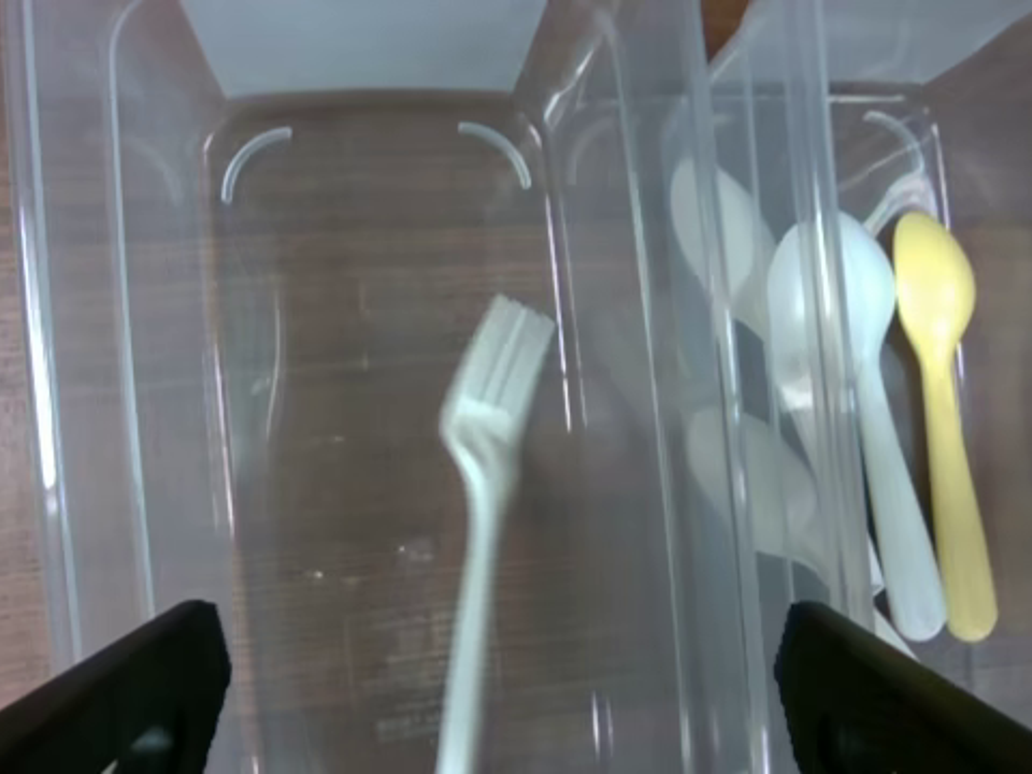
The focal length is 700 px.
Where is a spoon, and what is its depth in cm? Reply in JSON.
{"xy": [934, 280], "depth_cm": 25.3}
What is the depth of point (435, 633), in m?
0.23
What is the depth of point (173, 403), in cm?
21.8
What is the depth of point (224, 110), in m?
0.22
